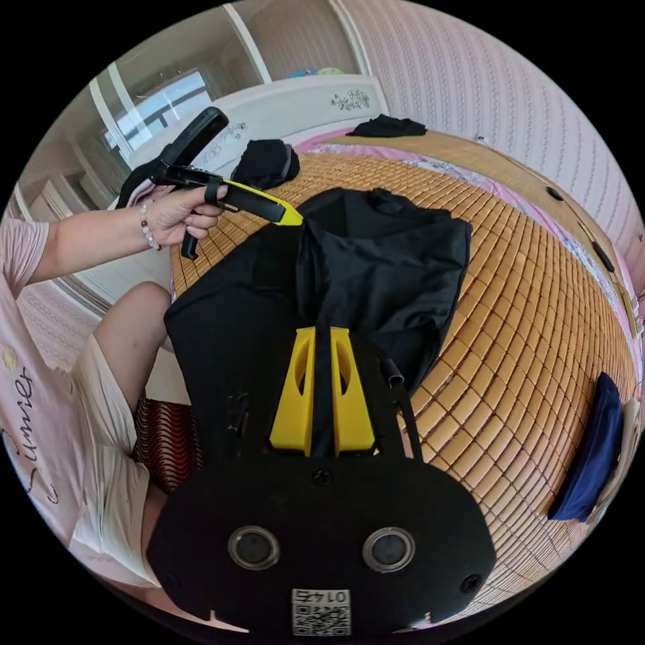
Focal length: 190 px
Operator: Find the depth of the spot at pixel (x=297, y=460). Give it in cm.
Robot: Its depth is about 4.8 cm.
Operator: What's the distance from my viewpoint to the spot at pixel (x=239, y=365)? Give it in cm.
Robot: It's about 29.2 cm away.
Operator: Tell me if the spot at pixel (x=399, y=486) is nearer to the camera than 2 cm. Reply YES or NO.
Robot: NO
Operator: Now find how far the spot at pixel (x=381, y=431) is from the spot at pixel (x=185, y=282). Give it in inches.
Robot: It comes to 24.6 in.
